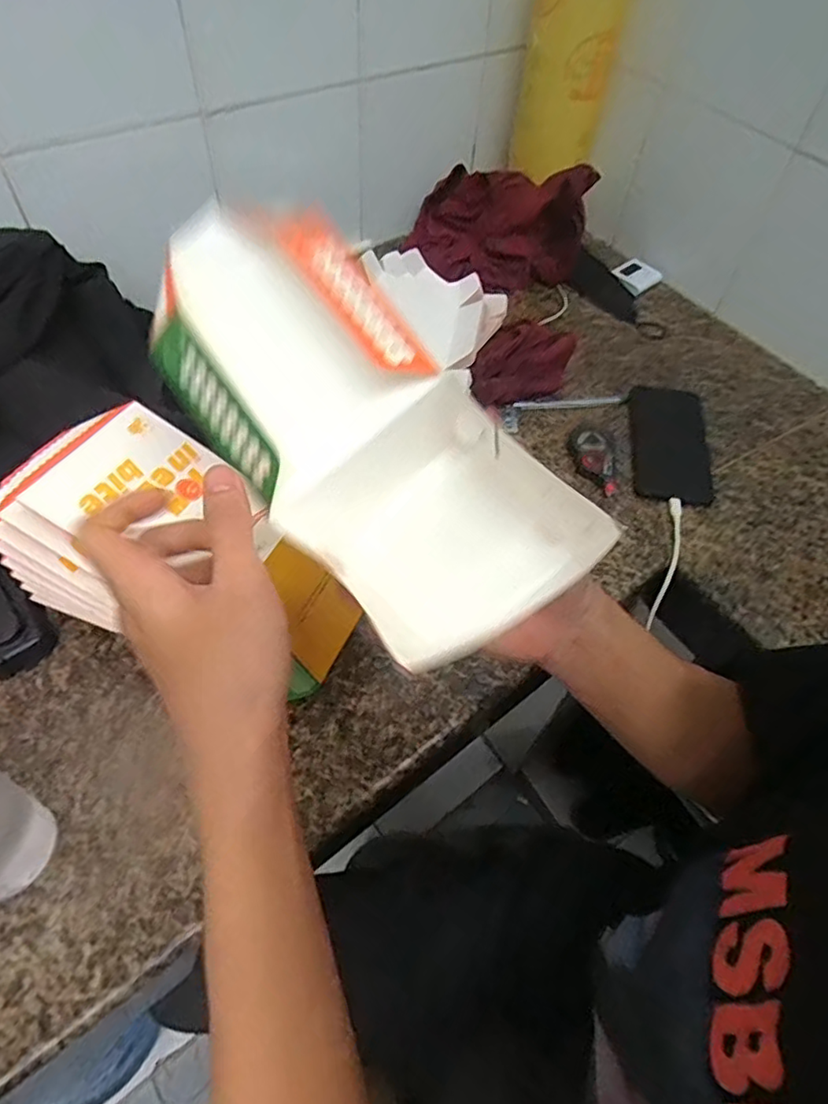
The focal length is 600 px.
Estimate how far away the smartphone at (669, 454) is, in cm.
65.4
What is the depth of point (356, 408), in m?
0.268
